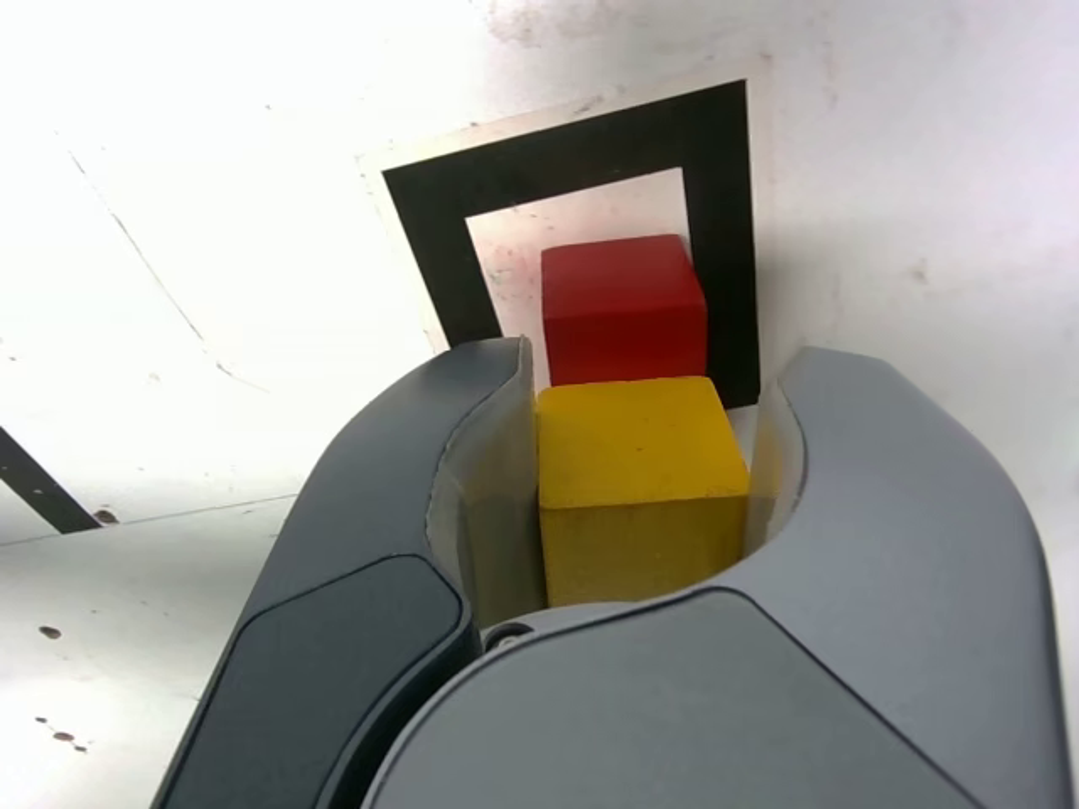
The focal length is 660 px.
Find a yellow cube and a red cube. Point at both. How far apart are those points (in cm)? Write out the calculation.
Yellow cube: at (643, 467), depth ≈ 12.6 cm
Red cube: at (624, 302), depth ≈ 16.4 cm
Difference across the image ≈ 3.8 cm
Depth difference = 16.4 - 12.6 = 3.8 cm
Straight-line distance = √(difference across the image² + depth difference²) = √(3.8² + 3.8²) = 5.4 cm
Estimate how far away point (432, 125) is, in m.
0.172
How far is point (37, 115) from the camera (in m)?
0.171
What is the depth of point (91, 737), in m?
0.389
